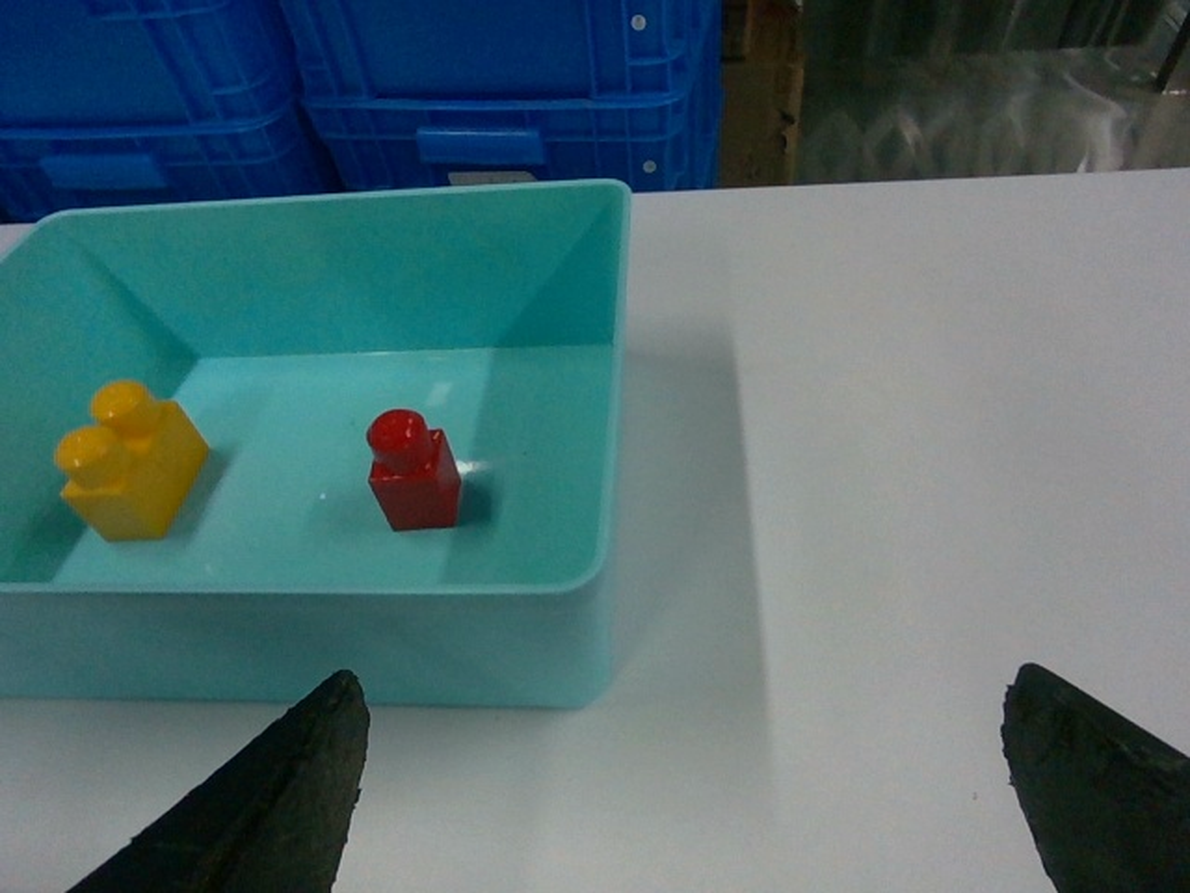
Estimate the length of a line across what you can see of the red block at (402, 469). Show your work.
Real span ~ 3.8 cm
Edge pixels: (370, 471), (455, 467)
Apparent span = sqrt((455 - 370)**2 + (471 - 467)**2) = 85 px
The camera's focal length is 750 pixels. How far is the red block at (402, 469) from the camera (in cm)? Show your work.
Depth = focal length * real span / apparent span = 750 * 3.8 / 85 = 33.5 cm
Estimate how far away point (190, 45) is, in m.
0.555
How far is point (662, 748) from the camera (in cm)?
27.9
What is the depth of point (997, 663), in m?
0.293
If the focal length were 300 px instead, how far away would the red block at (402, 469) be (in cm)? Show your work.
Depth = focal length * real span / apparent span = 300 * 3.8 / 85 = 13.4 cm
